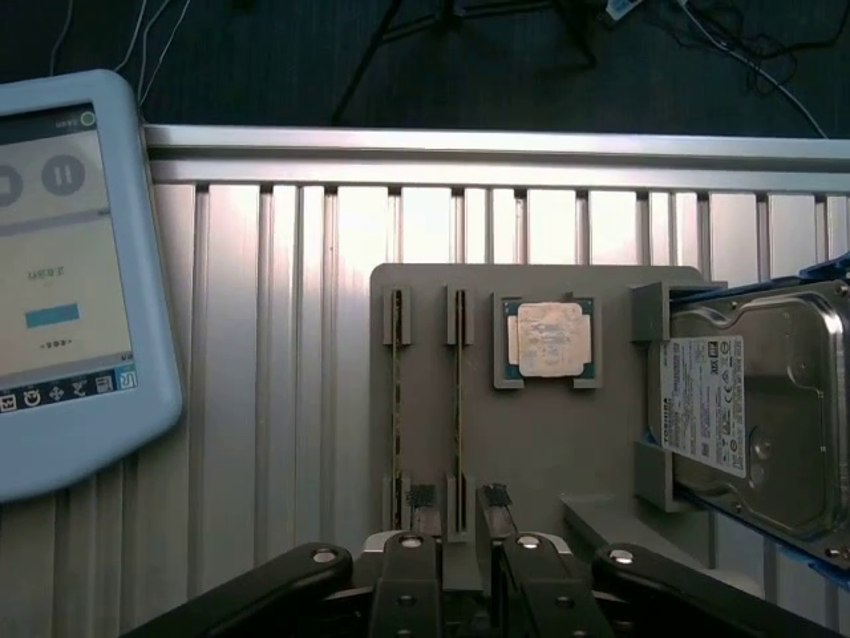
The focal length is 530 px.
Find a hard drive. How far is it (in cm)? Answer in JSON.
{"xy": [751, 371], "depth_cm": 22.0}
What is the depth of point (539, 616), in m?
0.08
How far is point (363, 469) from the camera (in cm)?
31.5
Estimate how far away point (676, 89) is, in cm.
120.4
